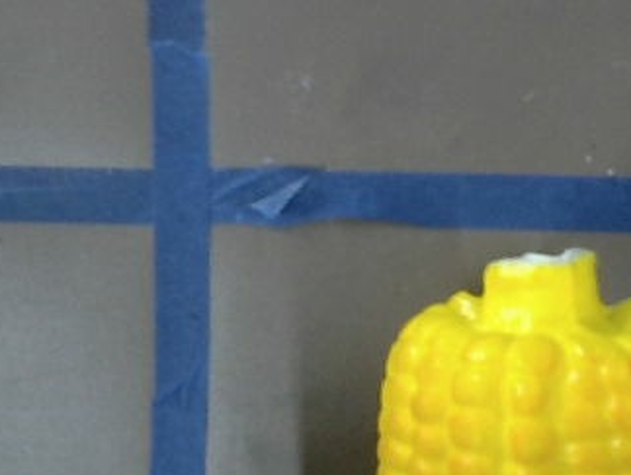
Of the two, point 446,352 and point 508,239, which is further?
point 508,239

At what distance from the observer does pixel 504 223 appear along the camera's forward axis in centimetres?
15.9

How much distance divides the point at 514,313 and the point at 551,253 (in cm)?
3.4

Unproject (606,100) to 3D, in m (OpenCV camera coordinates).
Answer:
(0.051, -0.024, 0.156)

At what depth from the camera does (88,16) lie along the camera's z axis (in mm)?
163

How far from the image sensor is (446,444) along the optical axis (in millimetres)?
126

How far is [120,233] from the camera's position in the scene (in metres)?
0.166

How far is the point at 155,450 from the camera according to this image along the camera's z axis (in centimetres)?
16.9

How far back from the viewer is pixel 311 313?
6.46 inches

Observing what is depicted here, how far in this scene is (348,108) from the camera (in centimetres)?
16.0

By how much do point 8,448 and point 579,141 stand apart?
0.118 metres

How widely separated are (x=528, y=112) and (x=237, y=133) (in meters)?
0.051

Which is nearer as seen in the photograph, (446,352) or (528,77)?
(446,352)

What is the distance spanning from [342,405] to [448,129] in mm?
53

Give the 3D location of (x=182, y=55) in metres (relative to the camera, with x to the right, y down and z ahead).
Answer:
(-0.023, -0.032, 0.162)

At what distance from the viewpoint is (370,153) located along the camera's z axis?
16.1cm

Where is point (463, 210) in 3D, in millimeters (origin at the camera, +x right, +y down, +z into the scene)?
(26, -5, 160)

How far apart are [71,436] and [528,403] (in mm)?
89

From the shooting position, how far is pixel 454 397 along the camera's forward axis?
0.416 ft
